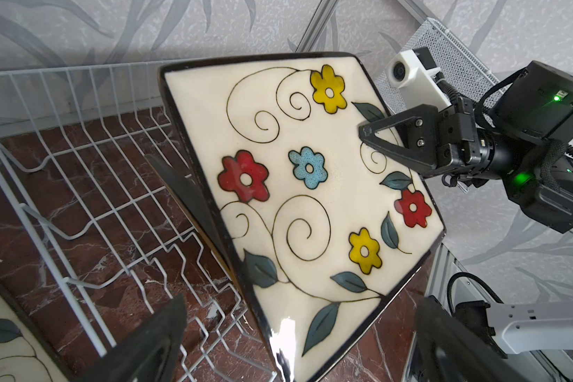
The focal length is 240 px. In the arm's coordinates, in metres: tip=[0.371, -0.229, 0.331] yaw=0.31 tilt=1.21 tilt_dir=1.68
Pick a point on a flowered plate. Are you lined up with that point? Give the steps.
Flowered plate: at (327, 221)
Where the gripper would land if lowered vertically: (181, 366)
Offset right in the picture ~ 0.047 m
Offset up in the picture ~ 0.072 m
Picture right, in the arm's axes = (cos(yaw), sin(yaw)) = (cos(0.31), sin(0.31)) = (0.952, 0.305)
Picture up, in the arm's axes = (-sin(yaw), cos(yaw)) = (-0.305, 0.952)
Move = offset right * picture right + offset up * picture up = 0.047 * (0.952, 0.305) + 0.072 * (-0.305, 0.952) = (0.023, 0.083) m
Target = tip + move = (0.371, -0.229) + (0.023, 0.083) = (0.394, -0.146) m
Length of the move = sqrt(0.023**2 + 0.083**2) = 0.086 m
Lined up (within 0.02 m)? 0.086 >= 0.02, so no
